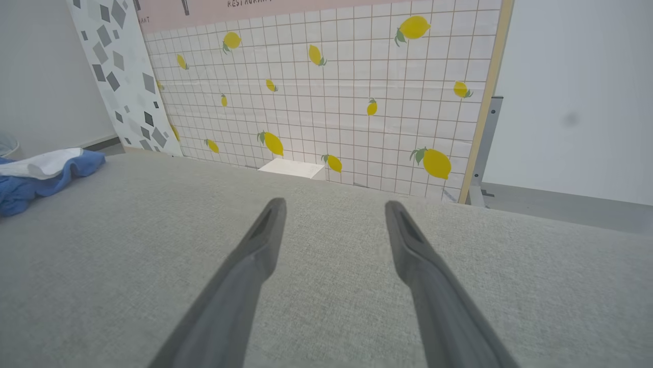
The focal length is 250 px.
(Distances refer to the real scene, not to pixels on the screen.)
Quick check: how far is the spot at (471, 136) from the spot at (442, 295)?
I'd say 724mm.
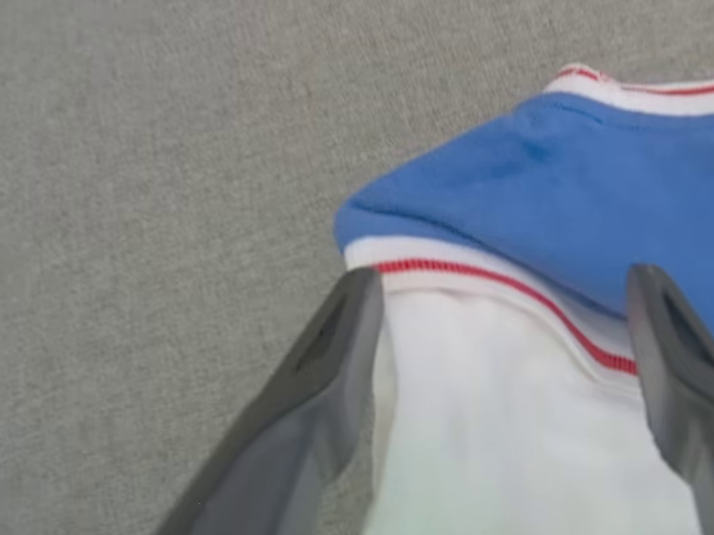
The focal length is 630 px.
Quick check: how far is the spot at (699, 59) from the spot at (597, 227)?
I'd say 61mm.
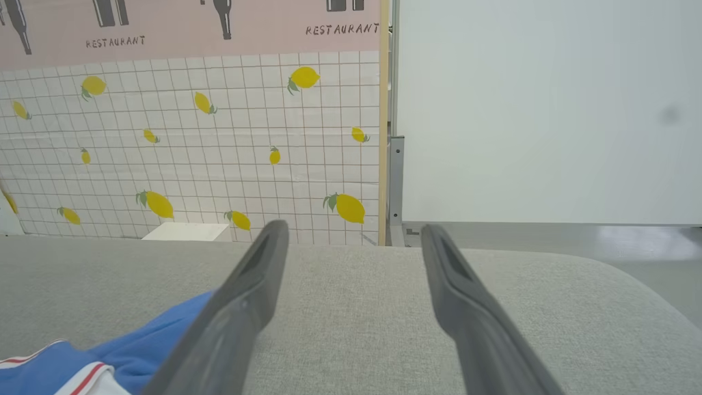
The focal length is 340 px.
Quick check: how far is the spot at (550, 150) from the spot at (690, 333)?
I'd say 814mm.
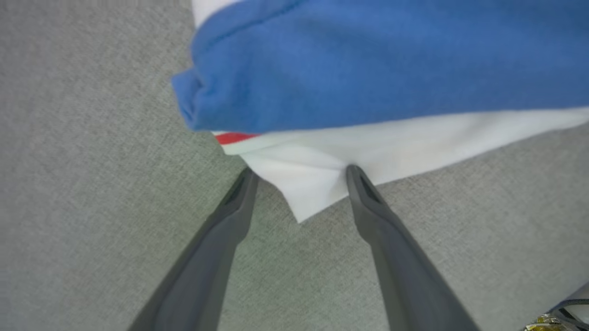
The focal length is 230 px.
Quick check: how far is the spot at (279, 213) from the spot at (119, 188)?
I'd say 61mm.
